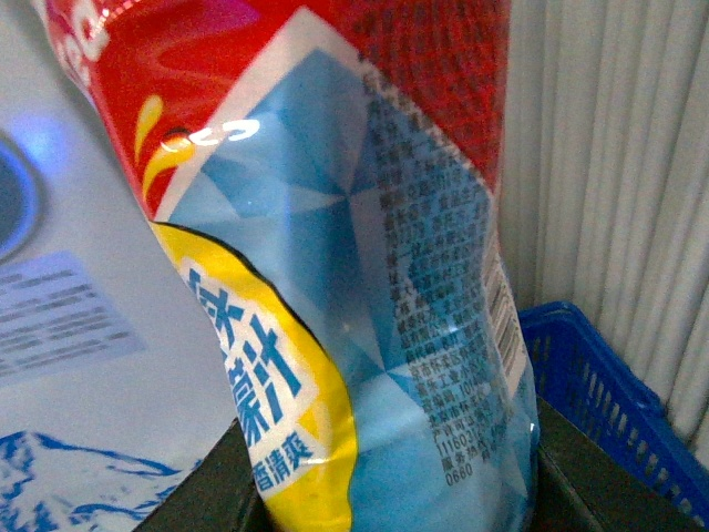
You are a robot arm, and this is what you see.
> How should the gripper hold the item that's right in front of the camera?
Grip it gently but securely, since its thin, shiny packaging looks like it could crumple or tear if squeezed hard.
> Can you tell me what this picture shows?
A shiny red, blue and yellow package with Chinese writing is close to the camera between dark gripper fingers, with a blue basket, a pale pleated surface and a blurry white and blue printed surface behind it.
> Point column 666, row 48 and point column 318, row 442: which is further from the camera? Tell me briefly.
Point column 666, row 48, I'd say.
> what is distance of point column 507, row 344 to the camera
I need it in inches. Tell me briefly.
Looks like 2.9 in.
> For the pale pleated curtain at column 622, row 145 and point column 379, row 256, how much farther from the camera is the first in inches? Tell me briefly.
Approximately 14.5 in.
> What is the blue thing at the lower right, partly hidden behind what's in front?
A blue plastic basket with holes
